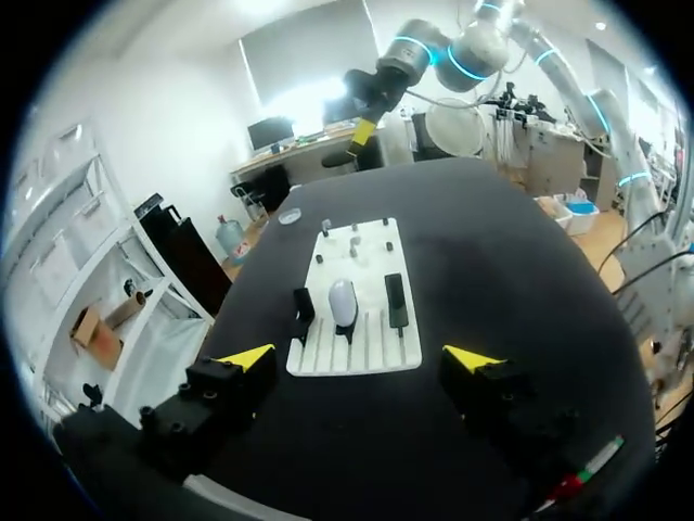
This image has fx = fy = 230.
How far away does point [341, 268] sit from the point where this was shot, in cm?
The camera is 36.2 cm from point [341, 268].

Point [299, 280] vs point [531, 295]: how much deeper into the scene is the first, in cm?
The gap is 14.4 cm.

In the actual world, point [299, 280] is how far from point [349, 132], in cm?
Around 178.0 cm, point to point.

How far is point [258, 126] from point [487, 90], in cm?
It comes to 269.5 cm.

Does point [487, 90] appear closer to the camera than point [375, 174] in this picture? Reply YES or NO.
NO

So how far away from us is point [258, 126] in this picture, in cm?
Maybe 195.6 cm.

